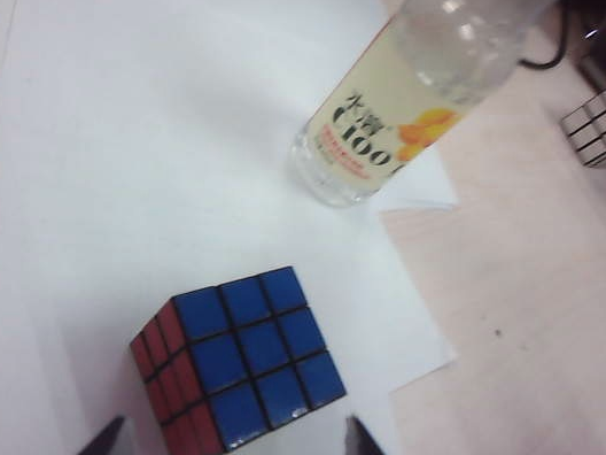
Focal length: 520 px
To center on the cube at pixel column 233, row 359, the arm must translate left.
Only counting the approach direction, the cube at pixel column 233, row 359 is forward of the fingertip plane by 7.6 cm.
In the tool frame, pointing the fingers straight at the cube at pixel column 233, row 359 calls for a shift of 1.1 cm left and 5.8 cm down.
